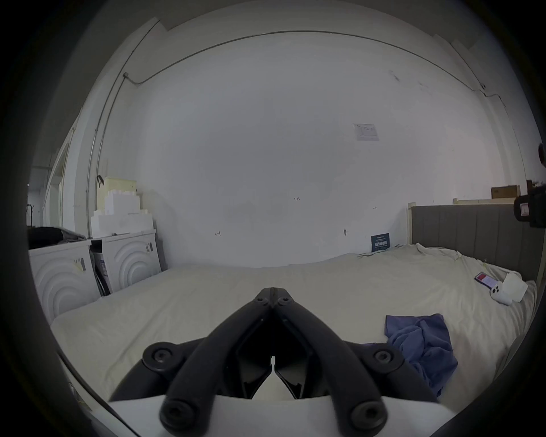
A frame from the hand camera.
Seen from the camera, the spot at (x=235, y=115) lies at a depth of 117cm.
The spot at (x=204, y=237) has a depth from the camera of 124cm.
Judging by eye, the spot at (x=253, y=240) is 119cm from the camera.
The spot at (x=307, y=108) sits 111cm from the camera.
